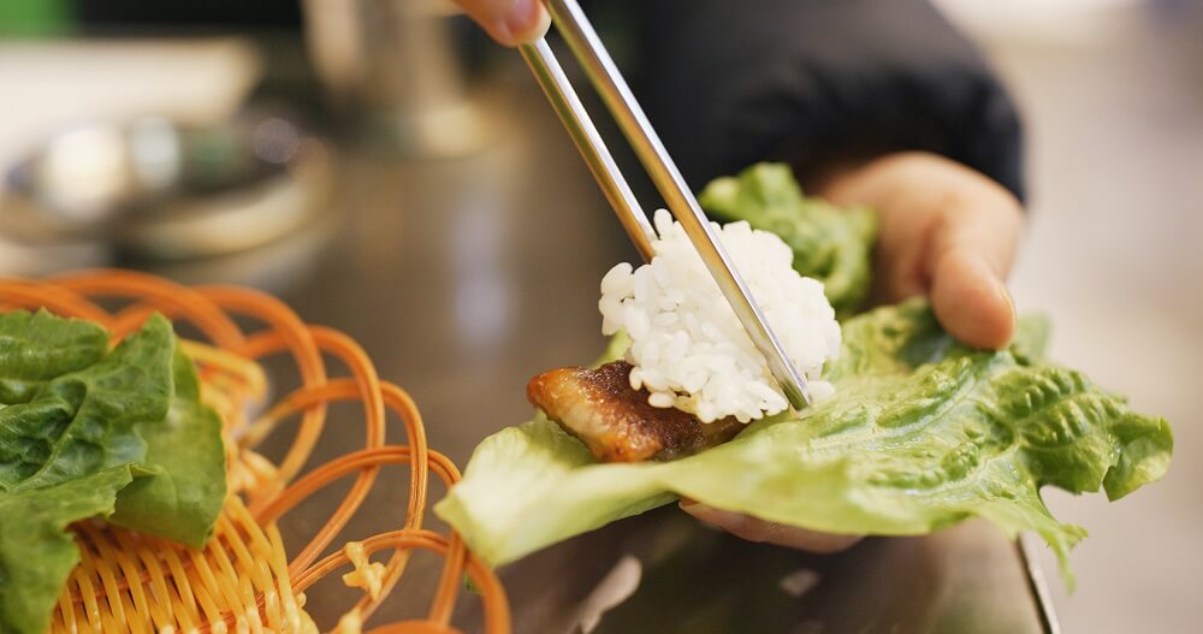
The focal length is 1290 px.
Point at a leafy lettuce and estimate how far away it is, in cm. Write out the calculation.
Location: (855, 440)
Edge pixels: (470, 464), (1162, 422)
Size in pixels = sqrt((1162 - 470)^2 + (464 - 422)^2) = 693 px
Actual size: about 16.3 cm
Depth = focal length * actual size / size in pixels = 1290 * 16.3 / 693 = 30.3 cm
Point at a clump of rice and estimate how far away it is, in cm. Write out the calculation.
Location: (711, 330)
Edge pixels: (600, 301), (839, 349)
Size in pixels = sqrt((839 - 600)^2 + (349 - 301)^2) = 244 px
Actual size: about 5.6 cm
Depth = focal length * actual size / size in pixels = 1290 * 5.6 / 244 = 29.6 cm
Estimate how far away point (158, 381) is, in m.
0.320
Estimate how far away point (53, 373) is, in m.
0.325
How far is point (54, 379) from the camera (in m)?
0.323
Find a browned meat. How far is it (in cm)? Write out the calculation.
Location: (621, 416)
Edge pixels: (527, 385), (727, 440)
Size in pixels = sqrt((727 - 527)^2 + (440 - 385)^2) = 207 px
Actual size: about 4.7 cm
Depth = focal length * actual size / size in pixels = 1290 * 4.7 / 207 = 29.3 cm
